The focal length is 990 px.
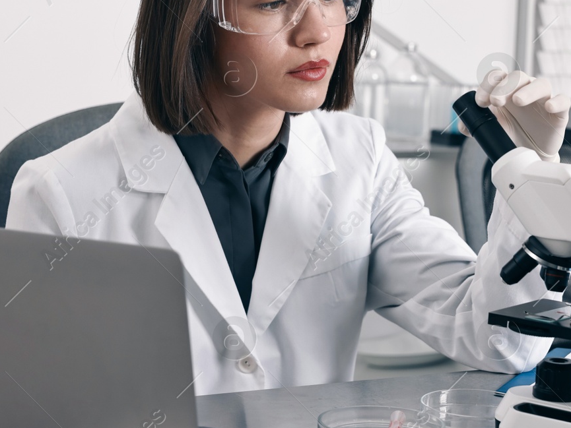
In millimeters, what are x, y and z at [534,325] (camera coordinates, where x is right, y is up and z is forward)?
(250, -112, 985)

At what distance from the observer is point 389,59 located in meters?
3.19

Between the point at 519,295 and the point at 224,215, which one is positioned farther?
the point at 224,215

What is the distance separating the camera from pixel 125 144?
61.5 inches

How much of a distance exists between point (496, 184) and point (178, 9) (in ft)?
2.21

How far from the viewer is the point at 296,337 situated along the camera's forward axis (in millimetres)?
1572

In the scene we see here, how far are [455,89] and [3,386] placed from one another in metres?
2.41

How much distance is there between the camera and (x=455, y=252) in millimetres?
1551

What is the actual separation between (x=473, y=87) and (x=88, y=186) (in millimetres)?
1924

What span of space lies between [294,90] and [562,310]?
59 centimetres

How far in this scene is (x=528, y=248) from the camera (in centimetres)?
103

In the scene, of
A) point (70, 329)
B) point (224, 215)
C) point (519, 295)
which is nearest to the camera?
point (70, 329)

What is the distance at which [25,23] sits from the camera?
261 centimetres

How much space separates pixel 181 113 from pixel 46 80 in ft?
4.00

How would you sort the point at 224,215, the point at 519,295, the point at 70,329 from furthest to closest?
the point at 224,215
the point at 519,295
the point at 70,329

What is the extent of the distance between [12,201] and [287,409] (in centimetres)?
59

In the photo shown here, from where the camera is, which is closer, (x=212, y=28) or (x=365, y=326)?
(x=212, y=28)

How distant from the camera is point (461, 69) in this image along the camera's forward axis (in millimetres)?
3290

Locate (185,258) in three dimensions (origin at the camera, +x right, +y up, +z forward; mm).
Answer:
(-146, -65, 1480)

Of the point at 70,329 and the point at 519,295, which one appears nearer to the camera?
the point at 70,329

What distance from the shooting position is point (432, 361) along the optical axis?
121 inches

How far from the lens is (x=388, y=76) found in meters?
3.12

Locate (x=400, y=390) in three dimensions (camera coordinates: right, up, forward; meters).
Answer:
(0.14, -0.22, 1.25)
